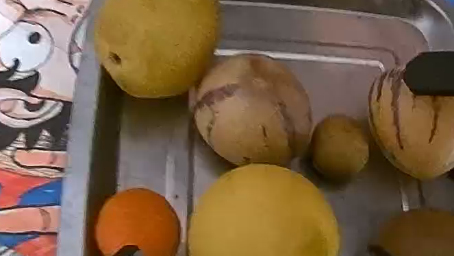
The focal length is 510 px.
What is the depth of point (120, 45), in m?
0.20
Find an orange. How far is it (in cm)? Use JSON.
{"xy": [138, 227], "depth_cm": 18.2}
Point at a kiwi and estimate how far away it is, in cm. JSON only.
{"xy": [434, 242], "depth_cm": 17.7}
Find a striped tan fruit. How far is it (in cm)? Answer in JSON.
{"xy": [422, 123], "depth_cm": 20.4}
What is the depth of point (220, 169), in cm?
22.4
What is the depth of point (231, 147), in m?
0.20
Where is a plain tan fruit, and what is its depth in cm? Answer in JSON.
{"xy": [250, 108], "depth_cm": 19.8}
